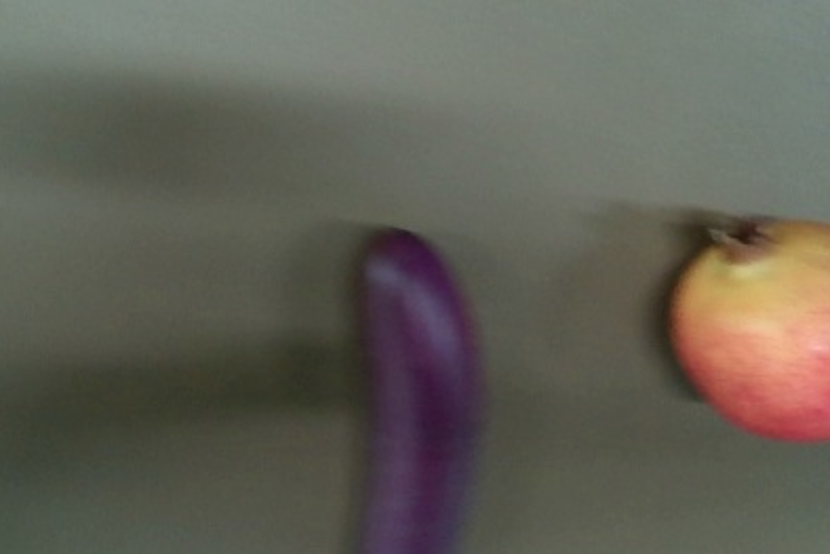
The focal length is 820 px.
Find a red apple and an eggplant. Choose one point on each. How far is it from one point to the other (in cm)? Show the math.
Red apple: at (795, 331), depth ≈ 27.4 cm
Eggplant: at (411, 483), depth ≈ 29.2 cm
Offset in the image plane ≈ 13.9 cm
Depth offset = 29.2 - 27.4 = 1.8 cm
Straight-line distance = sqrt(offset in the image plane^2 + depth offset^2) = sqrt(13.9^2 + 1.8^2) = 14.0 cm
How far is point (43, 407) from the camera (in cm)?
29.4
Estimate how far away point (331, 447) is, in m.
0.320
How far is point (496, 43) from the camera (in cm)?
27.9
